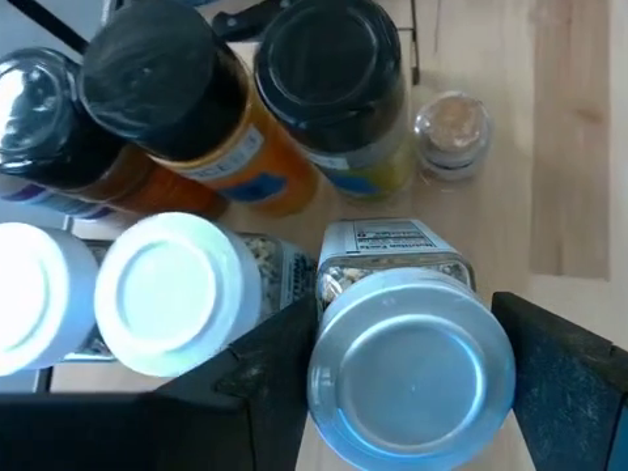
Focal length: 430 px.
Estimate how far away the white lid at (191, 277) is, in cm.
11.4
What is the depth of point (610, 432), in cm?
6.4
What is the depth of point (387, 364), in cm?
8.7
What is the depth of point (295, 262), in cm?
15.9
